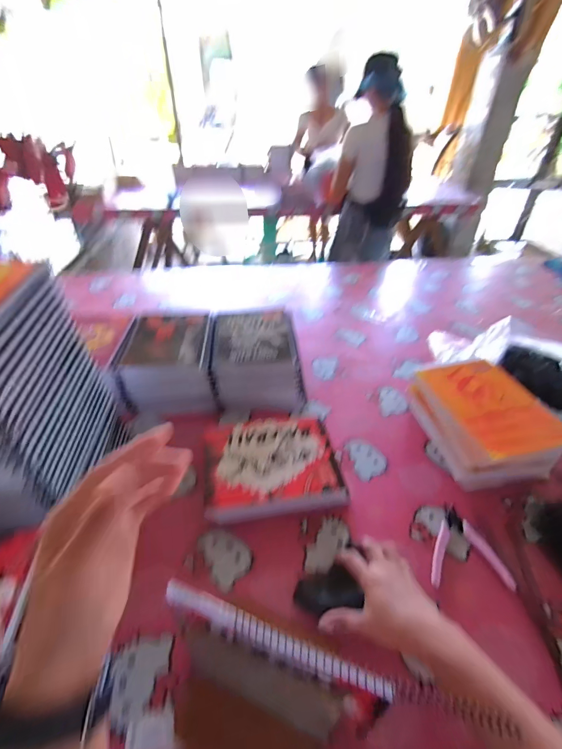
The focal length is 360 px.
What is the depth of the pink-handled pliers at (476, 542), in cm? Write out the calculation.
Edges: (430, 583), (516, 583)
Physical span parallel to the image plane ~ 11.8 cm
Span in pixels = 516 - 430 = 86 px
Distance from the camera = focal length * physical span / span in pixels = 360 * 11.8 / 86 = 49.4 cm
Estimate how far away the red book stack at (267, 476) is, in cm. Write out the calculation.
Edges: (204, 486), (346, 486)
Physical span parallel to the image plane ~ 22.6 cm
Span in pixels = 346 - 204 = 142 px
Distance from the camera = focal length * physical span / span in pixels = 360 * 22.6 / 142 = 57.3 cm
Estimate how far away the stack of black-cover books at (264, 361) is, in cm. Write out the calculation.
Edges: (258, 310), (258, 411)
Physical span parallel to the image plane ~ 21.0 cm
Span in pixels = 411 - 310 = 101 px
Distance from the camera = focal length * physical span / span in pixels = 360 * 21.0 / 101 = 74.9 cm
